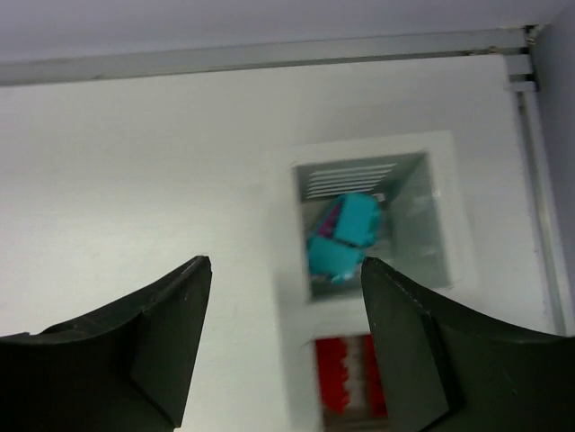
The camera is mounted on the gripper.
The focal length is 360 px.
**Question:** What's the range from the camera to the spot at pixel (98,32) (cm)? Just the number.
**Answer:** 34.1

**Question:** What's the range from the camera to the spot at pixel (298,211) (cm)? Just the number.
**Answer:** 19.1

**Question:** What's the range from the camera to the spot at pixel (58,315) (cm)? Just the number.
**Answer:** 31.2

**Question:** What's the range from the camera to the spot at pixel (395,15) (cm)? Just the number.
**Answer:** 33.5

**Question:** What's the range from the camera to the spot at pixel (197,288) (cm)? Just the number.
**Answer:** 13.0

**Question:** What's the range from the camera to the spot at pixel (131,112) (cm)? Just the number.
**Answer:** 34.3

